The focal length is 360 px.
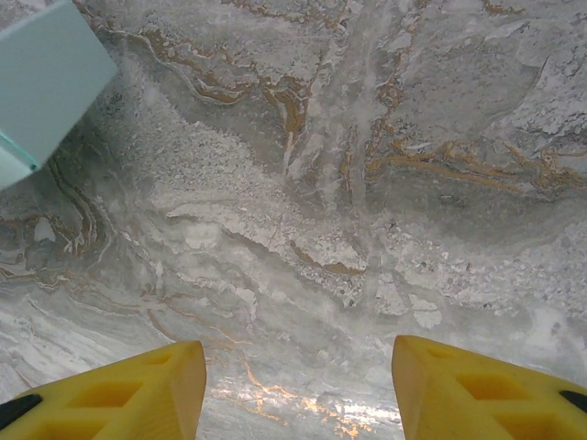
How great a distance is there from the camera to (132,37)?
22.4 cm

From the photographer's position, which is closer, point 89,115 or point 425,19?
point 425,19

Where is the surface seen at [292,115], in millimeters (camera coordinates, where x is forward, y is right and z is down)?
(186, -1, -55)

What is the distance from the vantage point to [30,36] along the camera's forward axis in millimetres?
160

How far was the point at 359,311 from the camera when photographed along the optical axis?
17.3 centimetres

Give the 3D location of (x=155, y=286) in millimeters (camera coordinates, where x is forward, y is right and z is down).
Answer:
(217, -85, 40)

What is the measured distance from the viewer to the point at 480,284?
6.10 inches

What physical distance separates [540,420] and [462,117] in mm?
130

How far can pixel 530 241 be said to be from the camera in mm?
148

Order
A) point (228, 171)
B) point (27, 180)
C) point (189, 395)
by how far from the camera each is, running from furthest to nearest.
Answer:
point (27, 180) → point (228, 171) → point (189, 395)

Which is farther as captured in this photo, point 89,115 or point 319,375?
point 89,115

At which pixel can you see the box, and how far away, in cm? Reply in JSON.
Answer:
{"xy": [41, 87], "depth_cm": 15.7}

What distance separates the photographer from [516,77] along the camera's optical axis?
0.491ft

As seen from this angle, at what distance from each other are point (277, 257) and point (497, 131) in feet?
0.386

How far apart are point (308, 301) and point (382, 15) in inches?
5.67

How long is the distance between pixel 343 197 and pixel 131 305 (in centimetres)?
15.0

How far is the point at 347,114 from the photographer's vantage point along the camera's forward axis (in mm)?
176

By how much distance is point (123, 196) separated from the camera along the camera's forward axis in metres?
0.227
